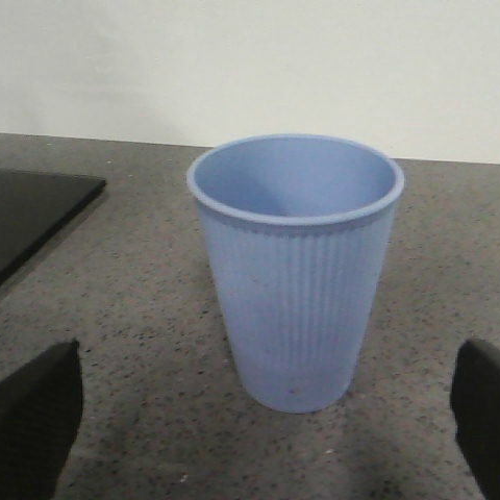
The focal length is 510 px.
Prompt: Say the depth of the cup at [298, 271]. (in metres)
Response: ~0.171 metres

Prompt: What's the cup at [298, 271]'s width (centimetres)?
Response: ~6.7 centimetres

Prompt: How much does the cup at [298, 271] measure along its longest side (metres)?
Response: ~0.115 metres

